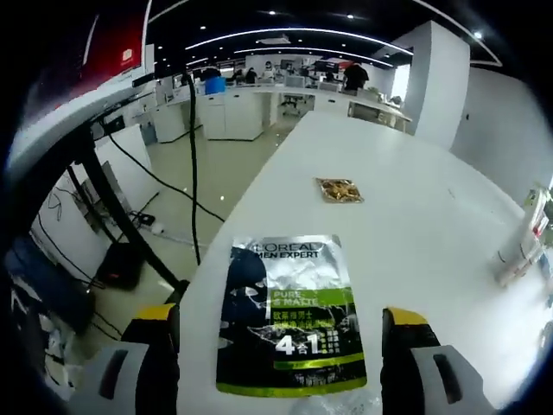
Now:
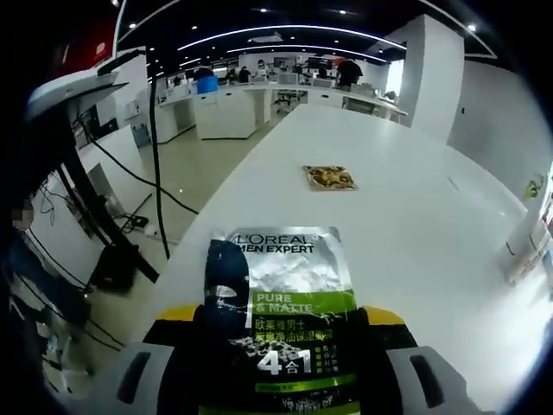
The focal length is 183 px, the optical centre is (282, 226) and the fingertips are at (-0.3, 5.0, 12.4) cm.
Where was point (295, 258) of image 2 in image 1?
[304, 262]
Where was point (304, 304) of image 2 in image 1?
[312, 299]
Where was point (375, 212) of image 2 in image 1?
[377, 222]
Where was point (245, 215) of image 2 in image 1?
[264, 225]
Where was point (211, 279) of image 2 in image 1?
[233, 281]
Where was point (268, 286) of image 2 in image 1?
[282, 285]
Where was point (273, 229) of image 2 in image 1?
[285, 238]
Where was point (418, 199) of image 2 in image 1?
[417, 210]
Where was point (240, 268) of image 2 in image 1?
[259, 271]
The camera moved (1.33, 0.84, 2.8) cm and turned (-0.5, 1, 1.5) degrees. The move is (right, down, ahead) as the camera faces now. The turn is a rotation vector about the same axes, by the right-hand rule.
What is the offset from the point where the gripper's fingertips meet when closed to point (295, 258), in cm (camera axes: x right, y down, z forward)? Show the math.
Same point in image 1: (304, 262)
Lens distortion: small
With the camera's turn undone = (304, 262) rotated by (0.5, -1, -1.5) degrees = (302, 260)
Disparity in x = 302 - 295 = 7 px, too small to triangulate
Depth ≈ 15.5 cm
Right of the camera = (x - centre x) × depth / focal length = (295 - 282) × 15.5 / 183 = 1.1 cm
Down from the camera = (y - centre y) × depth / focal length = (258 - 226) × 15.5 / 183 = 2.7 cm
Offset = (right, down, depth) - fingertips = (1.1, 2.7, 15.5) - (-0.3, 5.0, 12.4) = (1.4, -2.3, 3.1) cm
Between the fingers? no
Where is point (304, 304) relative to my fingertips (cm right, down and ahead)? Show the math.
Same point in image 1: (312, 299)
Lens distortion: too large to triangulate
Depth ≈ 12.3 cm
Right of the camera ≈ 1.6 cm
Down from the camera ≈ 5.7 cm
Offset = (right, down, depth) - fingertips = (1.6, 5.7, 12.3) - (-0.3, 5.0, 12.4) = (1.9, 0.7, -0.1) cm
Between the fingers? yes
